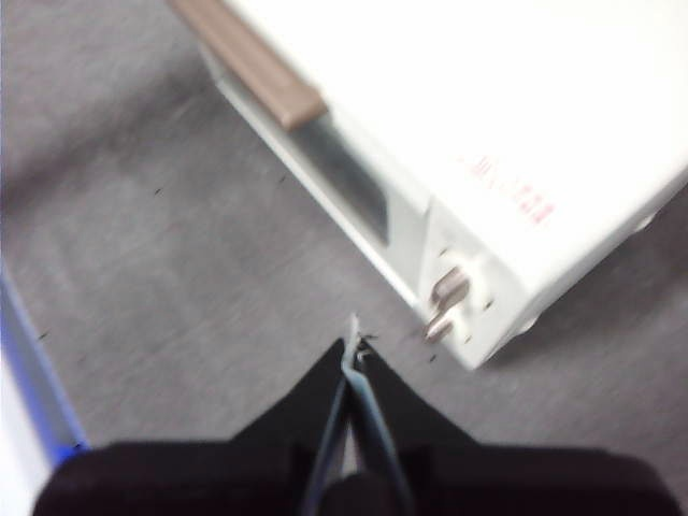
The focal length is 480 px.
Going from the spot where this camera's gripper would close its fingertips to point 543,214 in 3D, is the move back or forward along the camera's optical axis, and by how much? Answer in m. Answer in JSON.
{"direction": "forward", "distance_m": 0.071}

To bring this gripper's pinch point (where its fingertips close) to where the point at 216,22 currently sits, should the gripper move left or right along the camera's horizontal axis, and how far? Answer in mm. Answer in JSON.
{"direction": "left", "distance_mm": 77}

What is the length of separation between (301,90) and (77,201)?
319 mm

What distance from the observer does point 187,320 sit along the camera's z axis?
0.411 metres

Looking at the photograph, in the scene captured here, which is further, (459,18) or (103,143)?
(103,143)

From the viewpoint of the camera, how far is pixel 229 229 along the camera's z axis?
17.39 inches

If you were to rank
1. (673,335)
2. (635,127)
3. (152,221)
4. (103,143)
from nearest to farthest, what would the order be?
(635,127) → (673,335) → (152,221) → (103,143)

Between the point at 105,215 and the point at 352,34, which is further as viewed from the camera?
the point at 105,215

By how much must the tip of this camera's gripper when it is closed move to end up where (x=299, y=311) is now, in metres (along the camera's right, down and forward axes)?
(-0.045, 0.020, 0.273)

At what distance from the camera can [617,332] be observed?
1.247ft

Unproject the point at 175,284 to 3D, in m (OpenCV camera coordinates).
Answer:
(-0.155, 0.024, 0.425)

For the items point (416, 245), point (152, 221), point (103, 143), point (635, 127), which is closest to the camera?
point (635, 127)

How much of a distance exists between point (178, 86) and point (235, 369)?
0.309m

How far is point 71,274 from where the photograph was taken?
437mm

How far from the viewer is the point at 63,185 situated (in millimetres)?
476

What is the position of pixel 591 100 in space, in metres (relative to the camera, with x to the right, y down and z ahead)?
(0.110, -0.072, 0.223)

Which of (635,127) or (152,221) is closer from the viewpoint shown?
(635,127)

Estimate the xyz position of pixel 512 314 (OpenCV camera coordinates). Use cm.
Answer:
(7.5, 2.7, 22.9)

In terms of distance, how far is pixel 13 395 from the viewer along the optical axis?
400mm

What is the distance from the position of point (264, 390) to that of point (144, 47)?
0.405 metres

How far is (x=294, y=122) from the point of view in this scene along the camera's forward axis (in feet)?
0.823

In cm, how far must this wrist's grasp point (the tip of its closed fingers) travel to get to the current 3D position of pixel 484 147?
12.8

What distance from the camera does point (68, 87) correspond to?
0.526m

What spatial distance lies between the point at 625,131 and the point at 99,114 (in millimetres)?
491

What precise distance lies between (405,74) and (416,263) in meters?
0.119

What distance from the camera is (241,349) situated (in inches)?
15.69

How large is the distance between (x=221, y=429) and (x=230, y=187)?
21.7cm
